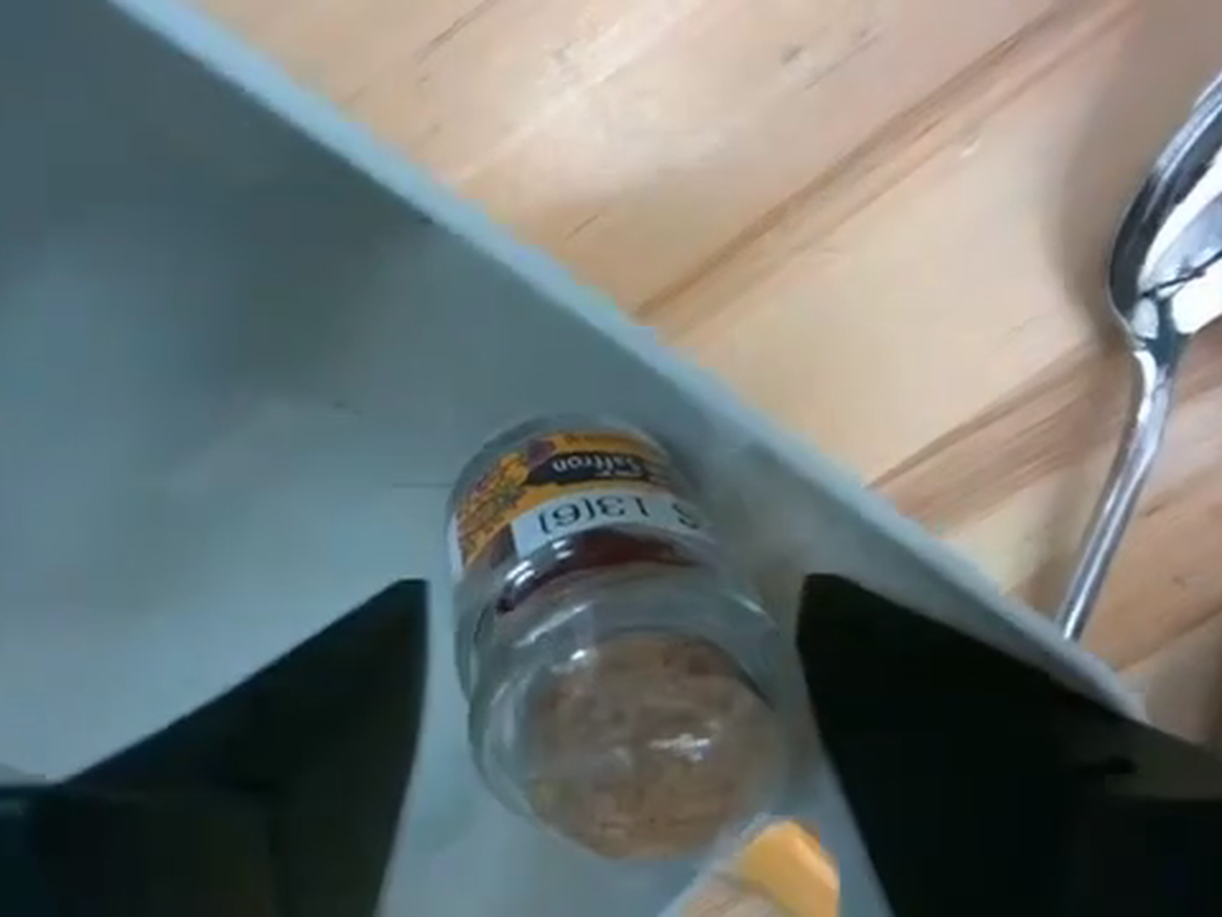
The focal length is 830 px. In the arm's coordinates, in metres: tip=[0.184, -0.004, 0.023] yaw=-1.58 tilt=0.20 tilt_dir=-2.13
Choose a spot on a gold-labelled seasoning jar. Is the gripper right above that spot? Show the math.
Gold-labelled seasoning jar: pixel (622, 653)
Spot straight below the gripper: (618, 609)
Error right in the picture ≈ -0.005 m
Error up in the picture ≈ 0.008 m, ignoring height (the point only appears below the landing spot because of the viewpoint)
Picture right, in the arm's axes = (cos(yaw), sin(yaw)) = (cos(-1.58), sin(-1.58)) = (-0.009, -1.000)
Picture up, in the arm's axes = (-sin(yaw), cos(yaw)) = (1.000, -0.009)
Move = error right * picture right + error up * picture up = -0.005 * (-0.009, -1.000) + 0.008 * (1.000, -0.009) = (0.008, 0.005) m
Goal = tip + move = (0.184, -0.004) + (0.008, 0.005) = (0.192, 0.001) m
Length of the move = sqrt(0.008^2 + 0.005^2) = 0.009 m
Lined up (within 0.02 m)? 0.009 < 0.02, so yes
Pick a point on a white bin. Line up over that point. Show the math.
White bin: pixel (136, 342)
Spot straight below the gripper: (618, 609)
Error right in the picture ≈ -0.064 m
Error up in the picture ≈ 0.028 m
Picture right, in the arm's axes = (cos(yaw), sin(yaw)) = (cos(-1.58), sin(-1.58)) = (-0.009, -1.000)
Picture up, in the arm's axes = (-sin(yaw), cos(yaw)) = (1.000, -0.009)
Move = error right * picture right + error up * picture up = -0.064 * (-0.009, -1.000) + 0.028 * (1.000, -0.009) = (0.029, 0.064) m
Goal = tip + move = (0.184, -0.004) + (0.029, 0.064) = (0.213, 0.060) m
Length of the move = sqrt(0.029^2 + 0.064^2) = 0.070 m
Lined up already (within 0.02 m)? 0.070 >= 0.02, so no
